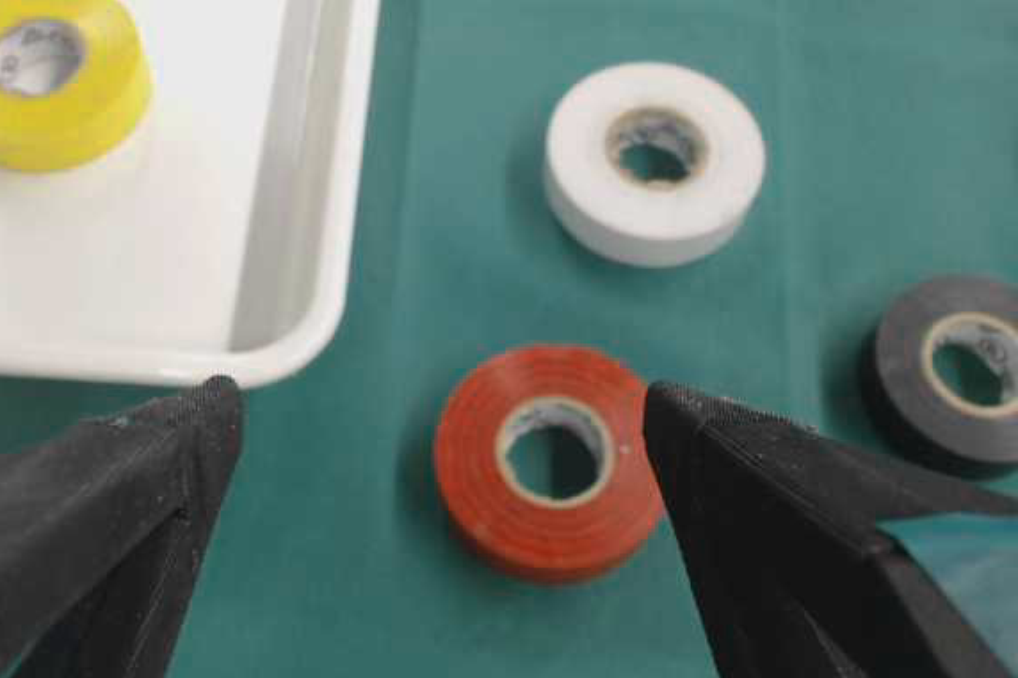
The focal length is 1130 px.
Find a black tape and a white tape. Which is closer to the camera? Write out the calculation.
Black tape: pixel (944, 431), depth ≈ 35.5 cm
White tape: pixel (655, 150), depth ≈ 42.1 cm
Depths: 35.5 < 42.1
Closer: black tape
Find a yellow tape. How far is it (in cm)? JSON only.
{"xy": [43, 82], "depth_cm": 42.2}
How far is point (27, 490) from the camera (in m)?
0.110
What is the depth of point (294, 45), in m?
0.441
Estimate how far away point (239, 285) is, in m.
0.394
